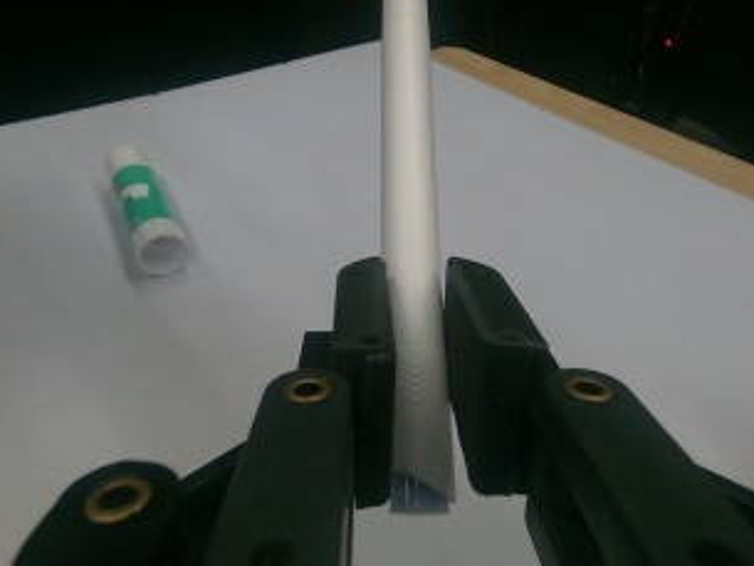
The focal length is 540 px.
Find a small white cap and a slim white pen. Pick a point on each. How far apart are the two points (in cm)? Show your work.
Small white cap: at (161, 243), depth ≈ 26.0 cm
Slim white pen: at (423, 458), depth ≈ 8.3 cm
Difference across the image ≈ 11.3 cm
Depth difference = 26.0 - 8.3 = 17.7 cm
Distance = √(difference across the image² + depth difference²) = √(11.3² + 17.7²) = 21.0 cm
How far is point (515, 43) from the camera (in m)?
1.401
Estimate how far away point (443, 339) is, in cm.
9.2
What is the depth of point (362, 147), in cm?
38.0
